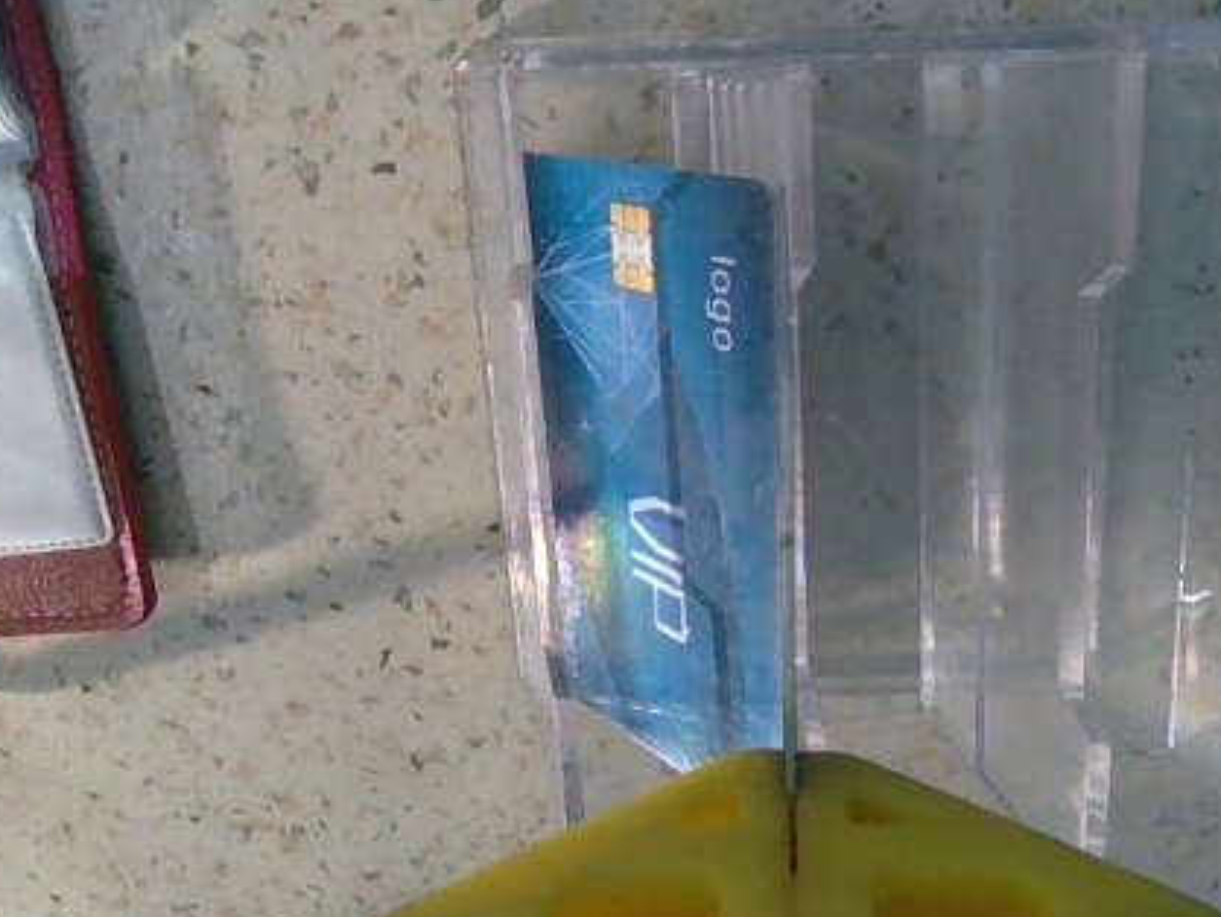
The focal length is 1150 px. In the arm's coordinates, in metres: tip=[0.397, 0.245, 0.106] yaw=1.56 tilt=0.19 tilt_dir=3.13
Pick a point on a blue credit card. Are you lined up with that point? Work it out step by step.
Blue credit card: pixel (658, 433)
Spot straight below the gripper: (792, 577)
Error right in the picture ~ -0.017 m
Error up in the picture ~ 0.015 m
Picture right, in the arm's axes = (cos(yaw), sin(yaw)) = (cos(1.56), sin(1.56)) = (0.011, 1.000)
Picture up, in the arm's axes = (-sin(yaw), cos(yaw)) = (-1.000, 0.011)
Move = error right * picture right + error up * picture up = -0.017 * (0.011, 1.000) + 0.015 * (-1.000, 0.011) = (-0.015, -0.017) m
New position = tip + move = (0.397, 0.245) + (-0.015, -0.017) = (0.382, 0.228) m
Length of the move = sqrt((-0.015)**2 + (-0.017)**2) = 0.023 m
Lined up (within 0.02 m)? 0.023 >= 0.02, so no
